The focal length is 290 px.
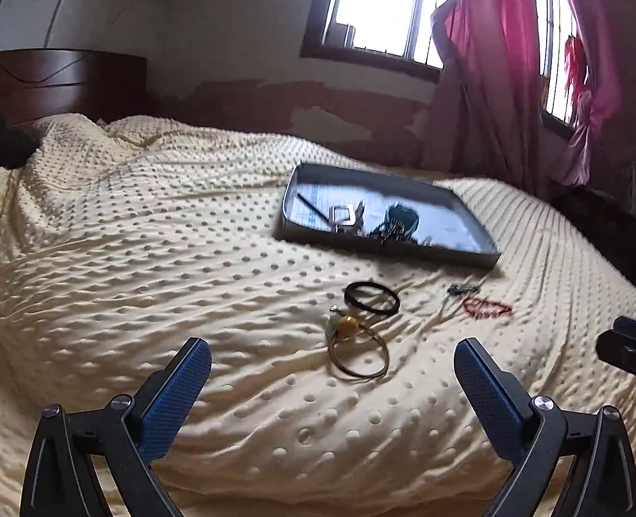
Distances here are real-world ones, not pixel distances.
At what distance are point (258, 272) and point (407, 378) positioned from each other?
173 millimetres

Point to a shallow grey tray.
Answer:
[427,190]

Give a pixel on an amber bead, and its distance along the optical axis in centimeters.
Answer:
(347, 326), 23.7 centimeters

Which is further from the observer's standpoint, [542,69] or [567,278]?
[542,69]

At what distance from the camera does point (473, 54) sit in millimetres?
950

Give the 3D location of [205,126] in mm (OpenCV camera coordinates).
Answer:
(-584, -671, 1286)

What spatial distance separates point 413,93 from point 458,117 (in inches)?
9.06

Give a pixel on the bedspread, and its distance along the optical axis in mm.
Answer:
(140, 247), 267 mm

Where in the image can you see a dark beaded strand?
[464,289]

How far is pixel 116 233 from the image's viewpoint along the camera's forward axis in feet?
0.87

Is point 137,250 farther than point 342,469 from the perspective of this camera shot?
Yes

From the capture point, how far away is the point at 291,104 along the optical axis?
1.20 meters

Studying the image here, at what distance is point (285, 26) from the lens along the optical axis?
1.03 meters

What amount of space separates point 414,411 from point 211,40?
5.341ft

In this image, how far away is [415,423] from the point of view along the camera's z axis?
16.9cm

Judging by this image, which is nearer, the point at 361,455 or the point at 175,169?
the point at 361,455

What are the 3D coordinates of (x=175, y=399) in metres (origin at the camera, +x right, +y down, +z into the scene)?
(-0.047, 0.046, 0.078)

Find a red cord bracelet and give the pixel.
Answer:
(488,307)

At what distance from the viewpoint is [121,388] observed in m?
0.15

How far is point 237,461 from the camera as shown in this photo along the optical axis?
0.474 ft

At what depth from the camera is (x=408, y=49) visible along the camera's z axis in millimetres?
1089

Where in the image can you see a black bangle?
(371,298)

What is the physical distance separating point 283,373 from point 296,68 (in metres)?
1.33
